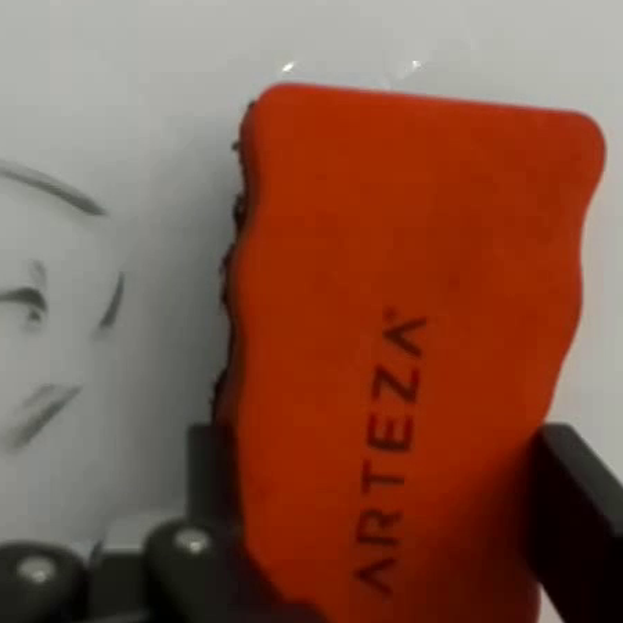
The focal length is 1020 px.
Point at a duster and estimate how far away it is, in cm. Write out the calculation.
Position in the image: (410, 231)
Opposite edges: (231, 377), (544, 414)
Apparent size = √((544 - 231)² + (414 - 377)²) = 315 px
True size ≈ 4.8 cm
Depth = focal length · true size / apparent size = 1020 · 4.8 / 315 = 15.5 cm
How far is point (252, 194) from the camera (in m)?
0.150
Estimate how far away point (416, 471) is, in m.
0.155
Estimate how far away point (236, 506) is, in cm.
13.6
